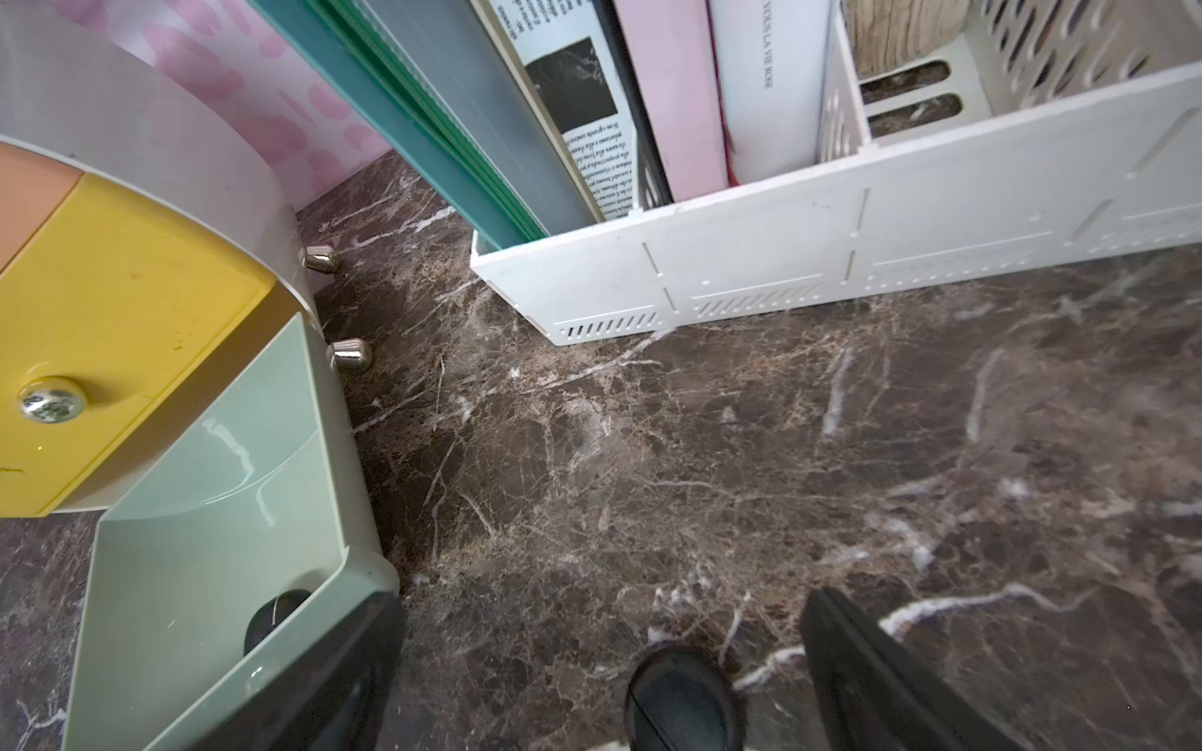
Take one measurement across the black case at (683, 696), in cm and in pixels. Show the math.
Actual size ≈ 4.6 cm
Endpoints: (625, 696), (738, 696)
Size in the image = 738 − 625 = 113 px
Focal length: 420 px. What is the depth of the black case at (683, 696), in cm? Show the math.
Distance = focal length × actual size / size in the image = 420 × 4.6 / 113 = 17.1 cm
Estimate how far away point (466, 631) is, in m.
0.237
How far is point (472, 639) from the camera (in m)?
0.234
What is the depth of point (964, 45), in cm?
22.3
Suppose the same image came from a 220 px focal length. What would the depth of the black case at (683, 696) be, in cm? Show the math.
Distance = focal length × actual size / size in the image = 220 × 4.6 / 113 = 9.0 cm
